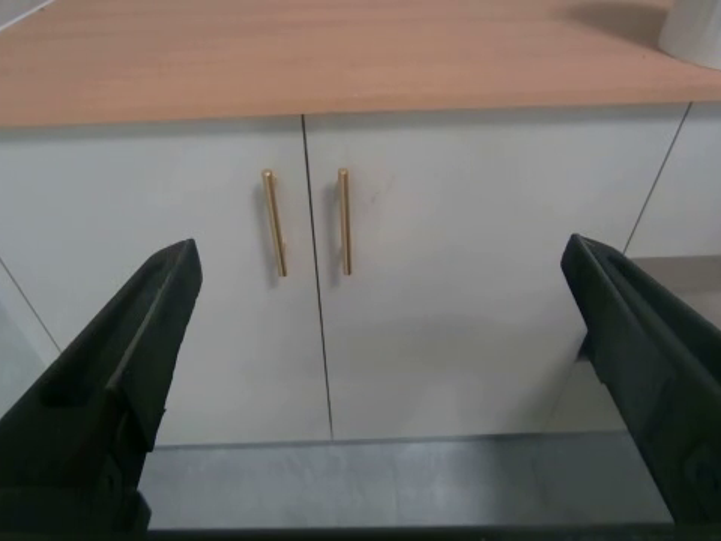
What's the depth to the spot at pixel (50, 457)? 2.6 in
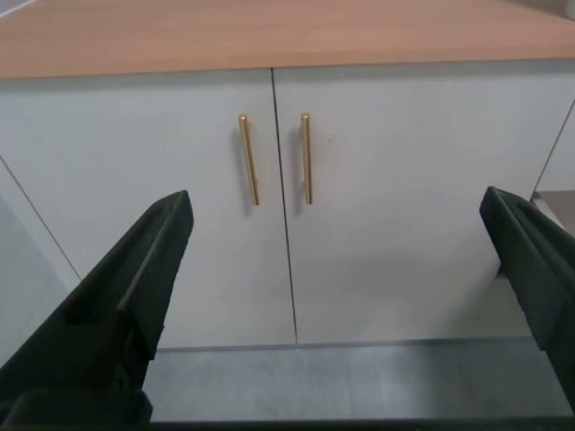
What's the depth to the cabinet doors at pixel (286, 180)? 23.7 in
